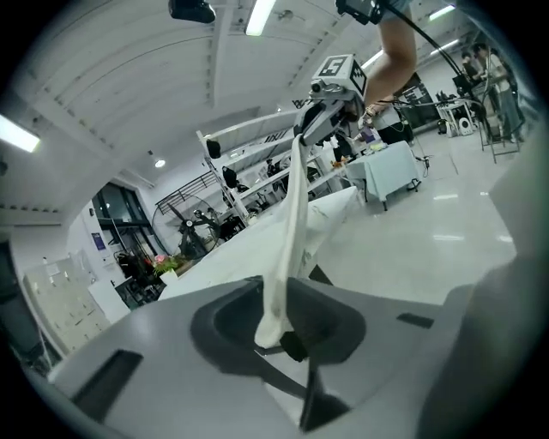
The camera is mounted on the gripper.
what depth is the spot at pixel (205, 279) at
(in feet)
1.0 feet
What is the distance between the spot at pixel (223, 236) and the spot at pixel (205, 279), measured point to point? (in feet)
9.2 feet
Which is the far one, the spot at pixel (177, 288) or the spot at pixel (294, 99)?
the spot at pixel (294, 99)
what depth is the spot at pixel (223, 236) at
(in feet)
9.5 feet
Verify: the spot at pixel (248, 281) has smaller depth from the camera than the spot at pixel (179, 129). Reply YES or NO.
YES
